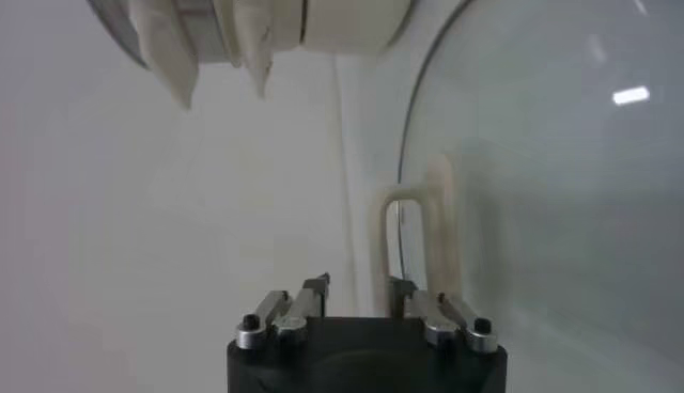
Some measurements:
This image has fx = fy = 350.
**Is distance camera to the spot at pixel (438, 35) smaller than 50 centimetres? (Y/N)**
Y

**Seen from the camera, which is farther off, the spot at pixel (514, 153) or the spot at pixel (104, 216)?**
spot at pixel (104, 216)

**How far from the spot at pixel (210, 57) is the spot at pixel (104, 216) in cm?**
43.3

